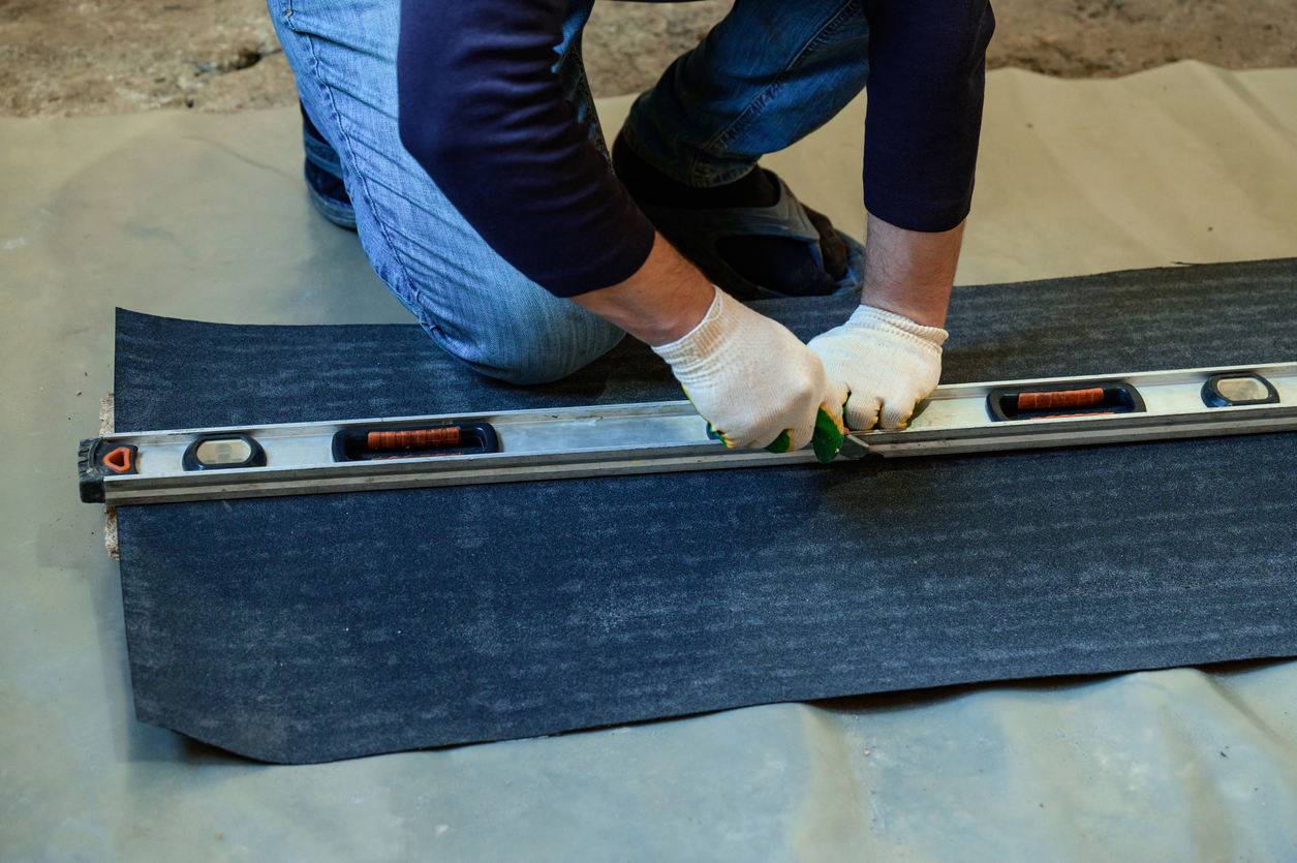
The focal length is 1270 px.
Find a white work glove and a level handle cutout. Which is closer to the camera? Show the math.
White work glove: at (755, 381), depth ≈ 89.7 cm
Level handle cutout: at (1063, 401), depth ≈ 105.6 cm
Comparison: 89.7 < 105.6
Closer to the camera: white work glove
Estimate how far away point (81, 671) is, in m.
0.913
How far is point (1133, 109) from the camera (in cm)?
148.1
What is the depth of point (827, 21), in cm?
105.8
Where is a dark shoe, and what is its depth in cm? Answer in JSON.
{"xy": [744, 232], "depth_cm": 120.8}
